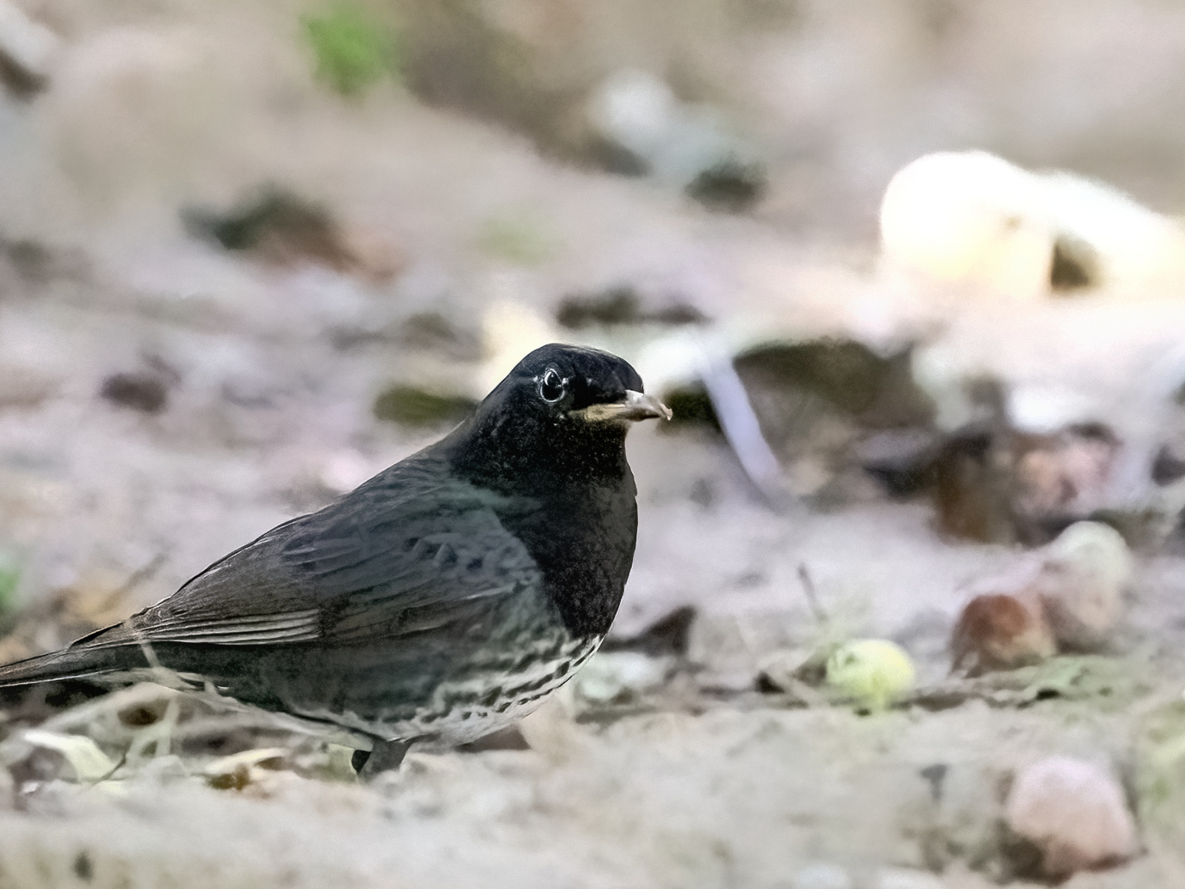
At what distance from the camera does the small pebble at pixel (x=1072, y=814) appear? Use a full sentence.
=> The small pebble at pixel (x=1072, y=814) lies at roughly 14.1 inches from the camera.
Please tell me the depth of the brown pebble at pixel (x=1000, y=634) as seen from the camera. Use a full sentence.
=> From where the picture was taken, the brown pebble at pixel (x=1000, y=634) is about 15.7 inches away.
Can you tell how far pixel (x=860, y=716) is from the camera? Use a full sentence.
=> In this image, the depth of pixel (x=860, y=716) is roughly 15.3 inches.
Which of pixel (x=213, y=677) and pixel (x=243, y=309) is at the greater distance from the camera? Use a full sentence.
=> Between pixel (x=213, y=677) and pixel (x=243, y=309), the one lying at greater depth is pixel (x=243, y=309).
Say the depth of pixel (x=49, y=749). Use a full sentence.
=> From where the picture was taken, pixel (x=49, y=749) is about 14.4 inches away.
